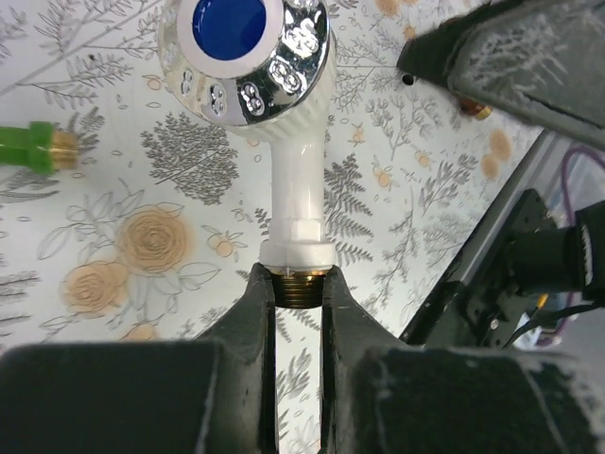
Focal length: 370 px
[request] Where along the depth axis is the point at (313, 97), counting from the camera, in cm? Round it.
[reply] The point at (313, 97) appears at a camera distance of 8 centimeters.
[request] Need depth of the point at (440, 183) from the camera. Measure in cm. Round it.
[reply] From the lens, the point at (440, 183) is about 36 centimeters away.
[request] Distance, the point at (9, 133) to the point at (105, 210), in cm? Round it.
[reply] The distance from the point at (9, 133) to the point at (105, 210) is 6 centimeters.
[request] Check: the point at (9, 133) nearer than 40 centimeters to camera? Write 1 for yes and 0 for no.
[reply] 1
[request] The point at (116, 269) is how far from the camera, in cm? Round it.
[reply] Relative to the camera, the point at (116, 269) sits at a depth of 21 centimeters.
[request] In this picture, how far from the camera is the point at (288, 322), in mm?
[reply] The range from the camera to the point at (288, 322) is 91 millimeters.
